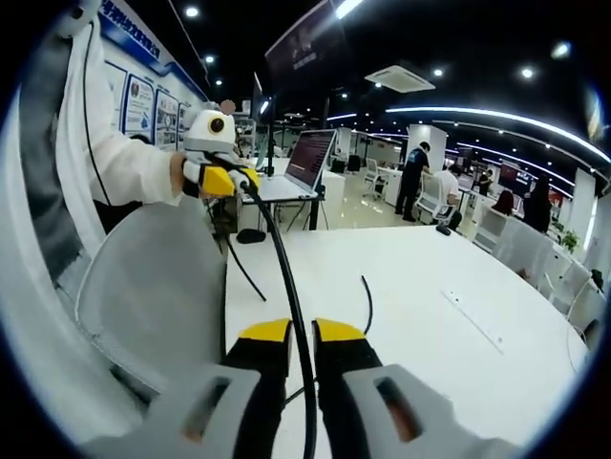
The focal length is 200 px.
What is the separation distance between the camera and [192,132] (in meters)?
0.227

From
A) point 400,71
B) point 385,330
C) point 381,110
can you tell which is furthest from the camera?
point 381,110

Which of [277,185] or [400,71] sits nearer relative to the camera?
[277,185]

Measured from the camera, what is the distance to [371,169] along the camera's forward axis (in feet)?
14.618

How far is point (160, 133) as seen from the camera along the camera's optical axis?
206.6 cm

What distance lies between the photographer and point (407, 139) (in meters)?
5.050

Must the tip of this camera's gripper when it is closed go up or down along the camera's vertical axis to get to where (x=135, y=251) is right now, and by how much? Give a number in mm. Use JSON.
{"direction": "up", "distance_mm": 30}

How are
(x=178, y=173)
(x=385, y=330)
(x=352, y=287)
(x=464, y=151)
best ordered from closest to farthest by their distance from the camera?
(x=178, y=173), (x=385, y=330), (x=352, y=287), (x=464, y=151)

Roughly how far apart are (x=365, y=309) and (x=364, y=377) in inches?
16.07

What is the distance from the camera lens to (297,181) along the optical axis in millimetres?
822

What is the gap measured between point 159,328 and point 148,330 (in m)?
0.027

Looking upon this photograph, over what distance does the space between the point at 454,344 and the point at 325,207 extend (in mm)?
2041

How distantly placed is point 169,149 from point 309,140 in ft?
9.537

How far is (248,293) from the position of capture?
43.9 centimetres

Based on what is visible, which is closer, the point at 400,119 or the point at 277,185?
the point at 277,185

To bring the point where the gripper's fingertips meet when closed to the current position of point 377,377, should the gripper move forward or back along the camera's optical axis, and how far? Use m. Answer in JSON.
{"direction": "back", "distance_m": 0.076}

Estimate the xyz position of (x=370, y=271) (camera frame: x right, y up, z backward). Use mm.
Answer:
(195, -117, -566)

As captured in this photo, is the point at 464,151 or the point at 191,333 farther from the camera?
the point at 464,151

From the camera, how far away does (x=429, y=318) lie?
0.382 m

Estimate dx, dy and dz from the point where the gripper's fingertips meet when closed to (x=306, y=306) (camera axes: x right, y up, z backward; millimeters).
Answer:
(1, -103, -296)

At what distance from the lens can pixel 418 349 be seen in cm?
30.5

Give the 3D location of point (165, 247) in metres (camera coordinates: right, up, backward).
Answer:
(-0.263, -0.030, -0.314)

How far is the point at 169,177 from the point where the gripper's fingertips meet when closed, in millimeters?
293

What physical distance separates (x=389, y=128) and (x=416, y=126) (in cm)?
84.9

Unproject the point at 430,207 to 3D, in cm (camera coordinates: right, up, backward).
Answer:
(176.3, 32.8, -243.2)

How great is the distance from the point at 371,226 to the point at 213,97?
15.174ft

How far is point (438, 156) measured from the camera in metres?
4.716
